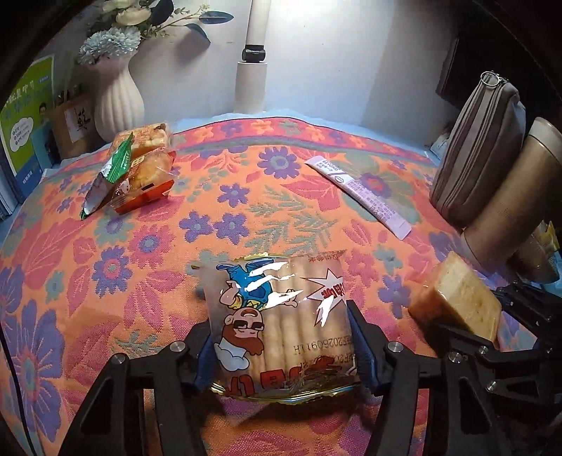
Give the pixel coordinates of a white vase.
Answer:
[117, 102]

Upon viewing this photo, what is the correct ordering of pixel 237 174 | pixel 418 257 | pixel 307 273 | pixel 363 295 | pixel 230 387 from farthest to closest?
1. pixel 237 174
2. pixel 418 257
3. pixel 363 295
4. pixel 307 273
5. pixel 230 387

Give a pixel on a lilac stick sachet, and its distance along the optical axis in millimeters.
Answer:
(358, 189), 209 millimeters

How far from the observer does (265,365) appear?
0.079 meters

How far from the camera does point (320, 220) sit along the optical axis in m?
0.184

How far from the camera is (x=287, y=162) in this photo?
0.235 metres

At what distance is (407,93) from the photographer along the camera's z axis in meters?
0.343

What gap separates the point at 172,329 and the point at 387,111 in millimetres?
555

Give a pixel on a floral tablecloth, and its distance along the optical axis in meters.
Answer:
(210, 210), 0.175 meters

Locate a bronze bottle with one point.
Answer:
(509, 196)

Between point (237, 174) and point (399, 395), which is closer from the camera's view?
point (399, 395)

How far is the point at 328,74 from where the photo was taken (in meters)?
0.316

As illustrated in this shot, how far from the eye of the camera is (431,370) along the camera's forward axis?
0.059 m

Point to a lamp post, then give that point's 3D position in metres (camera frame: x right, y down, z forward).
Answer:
(251, 70), at (-0.045, -0.262, 0.236)

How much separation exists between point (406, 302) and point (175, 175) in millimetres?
249

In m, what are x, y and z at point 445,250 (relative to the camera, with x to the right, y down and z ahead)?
(0.171, 0.003, 0.180)

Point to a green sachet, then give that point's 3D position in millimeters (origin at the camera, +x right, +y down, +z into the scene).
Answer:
[119,162], at (-155, -82, 150)

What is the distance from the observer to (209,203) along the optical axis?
0.590ft

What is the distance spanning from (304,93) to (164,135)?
28.8 cm

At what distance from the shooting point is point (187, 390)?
61 mm

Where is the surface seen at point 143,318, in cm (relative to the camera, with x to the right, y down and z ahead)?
(-8.7, 4.4, 11.0)

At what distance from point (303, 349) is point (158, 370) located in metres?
0.058

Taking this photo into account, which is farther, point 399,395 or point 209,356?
point 209,356
